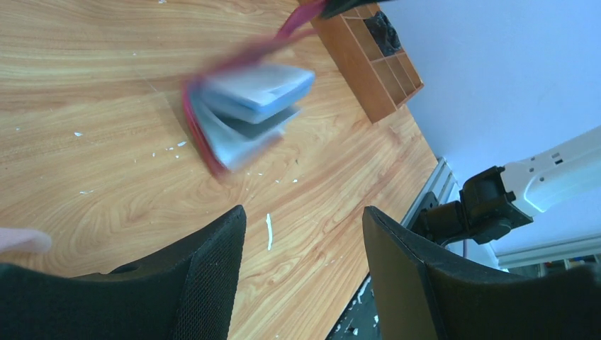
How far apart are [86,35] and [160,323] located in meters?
0.249

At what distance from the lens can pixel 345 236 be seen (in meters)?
0.356

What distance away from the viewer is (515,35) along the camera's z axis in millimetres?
614

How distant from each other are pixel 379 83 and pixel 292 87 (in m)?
0.290

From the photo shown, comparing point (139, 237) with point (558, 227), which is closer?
point (139, 237)

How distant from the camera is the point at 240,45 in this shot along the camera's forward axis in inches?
13.88

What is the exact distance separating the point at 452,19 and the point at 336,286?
2.087 feet

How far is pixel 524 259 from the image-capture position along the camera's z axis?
720mm

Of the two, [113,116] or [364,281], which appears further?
[364,281]

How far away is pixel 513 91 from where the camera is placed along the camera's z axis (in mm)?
648

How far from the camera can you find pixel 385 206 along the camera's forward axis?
45.3cm

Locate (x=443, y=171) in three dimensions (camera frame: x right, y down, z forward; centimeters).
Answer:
(32.3, -0.5, 71.7)

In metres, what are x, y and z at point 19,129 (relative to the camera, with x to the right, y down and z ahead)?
(-0.166, -0.025, 0.176)

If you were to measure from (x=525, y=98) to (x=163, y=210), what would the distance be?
0.733 m

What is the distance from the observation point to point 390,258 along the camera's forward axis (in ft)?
0.334

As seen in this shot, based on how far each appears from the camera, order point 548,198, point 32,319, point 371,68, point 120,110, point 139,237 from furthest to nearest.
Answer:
point 371,68 → point 548,198 → point 120,110 → point 139,237 → point 32,319

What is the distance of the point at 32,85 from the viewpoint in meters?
0.189

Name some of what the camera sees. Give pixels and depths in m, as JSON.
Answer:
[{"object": "grained wooden table", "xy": [106, 85], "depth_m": 0.222}]
